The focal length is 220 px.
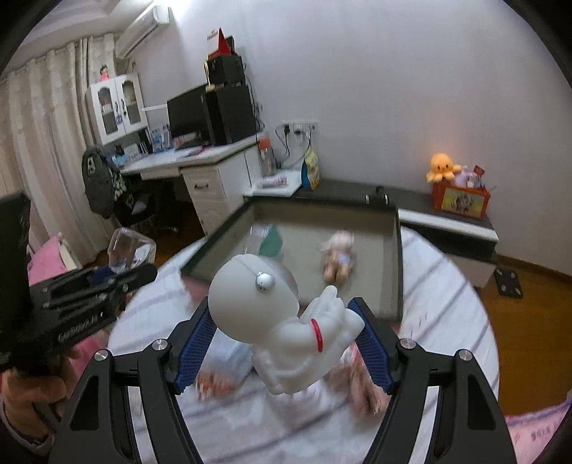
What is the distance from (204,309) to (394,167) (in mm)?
1329

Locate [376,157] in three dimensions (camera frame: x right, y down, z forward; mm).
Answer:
(557, -514, 1138)

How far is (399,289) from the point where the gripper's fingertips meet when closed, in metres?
0.150

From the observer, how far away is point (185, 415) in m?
0.164

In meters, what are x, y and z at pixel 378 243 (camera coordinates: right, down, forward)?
(0.160, -0.002, 0.345)

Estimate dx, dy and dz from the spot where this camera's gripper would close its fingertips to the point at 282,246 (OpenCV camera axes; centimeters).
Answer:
(0.0, -3.3, 24.4)

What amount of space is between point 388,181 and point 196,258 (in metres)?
1.239

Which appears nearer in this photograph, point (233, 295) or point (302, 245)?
point (233, 295)

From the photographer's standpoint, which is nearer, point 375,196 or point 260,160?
point 375,196

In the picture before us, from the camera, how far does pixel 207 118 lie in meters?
1.088

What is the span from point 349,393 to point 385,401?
48mm

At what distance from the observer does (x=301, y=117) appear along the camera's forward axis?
1.194 meters

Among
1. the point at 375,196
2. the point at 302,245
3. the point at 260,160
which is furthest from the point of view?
the point at 260,160

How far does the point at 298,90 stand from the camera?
1.086m

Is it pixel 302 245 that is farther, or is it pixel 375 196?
pixel 375 196

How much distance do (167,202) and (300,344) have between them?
1937 millimetres

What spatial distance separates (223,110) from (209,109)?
0.095m

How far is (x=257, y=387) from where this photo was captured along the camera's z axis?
0.195m

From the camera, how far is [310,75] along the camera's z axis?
0.996 meters

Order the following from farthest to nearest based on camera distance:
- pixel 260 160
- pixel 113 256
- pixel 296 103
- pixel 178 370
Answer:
1. pixel 260 160
2. pixel 296 103
3. pixel 113 256
4. pixel 178 370

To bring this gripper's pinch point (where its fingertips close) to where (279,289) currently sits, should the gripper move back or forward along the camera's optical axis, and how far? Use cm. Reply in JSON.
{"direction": "back", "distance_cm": 3.7}

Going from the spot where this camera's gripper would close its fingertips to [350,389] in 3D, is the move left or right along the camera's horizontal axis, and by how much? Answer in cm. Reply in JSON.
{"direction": "right", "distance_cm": 6.8}

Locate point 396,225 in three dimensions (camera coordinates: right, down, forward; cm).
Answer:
(18.1, -3.0, 31.7)

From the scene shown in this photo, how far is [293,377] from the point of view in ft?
0.279

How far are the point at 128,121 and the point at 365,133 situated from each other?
86.52 inches

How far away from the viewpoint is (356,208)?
1.208 ft

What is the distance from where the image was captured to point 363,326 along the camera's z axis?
0.296 ft
